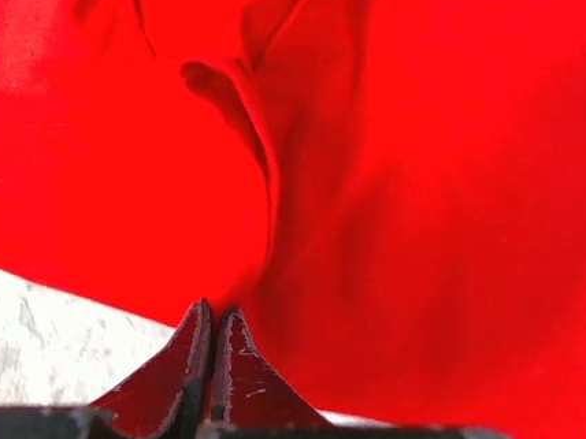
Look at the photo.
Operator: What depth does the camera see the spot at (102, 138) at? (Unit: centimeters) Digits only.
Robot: 21
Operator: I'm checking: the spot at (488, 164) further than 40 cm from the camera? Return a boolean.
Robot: false
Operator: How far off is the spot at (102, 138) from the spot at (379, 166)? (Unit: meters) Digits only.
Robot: 0.11
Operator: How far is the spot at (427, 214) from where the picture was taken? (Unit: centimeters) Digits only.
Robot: 19
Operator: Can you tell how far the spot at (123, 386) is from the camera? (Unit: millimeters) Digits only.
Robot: 87
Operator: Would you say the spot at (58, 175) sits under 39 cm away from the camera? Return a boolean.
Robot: true
